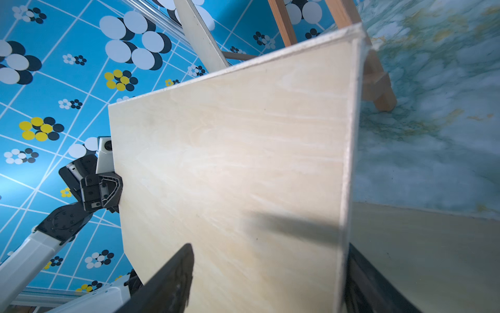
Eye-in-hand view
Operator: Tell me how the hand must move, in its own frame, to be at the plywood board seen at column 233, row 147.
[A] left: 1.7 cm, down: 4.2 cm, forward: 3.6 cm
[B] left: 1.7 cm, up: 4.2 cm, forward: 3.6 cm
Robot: B
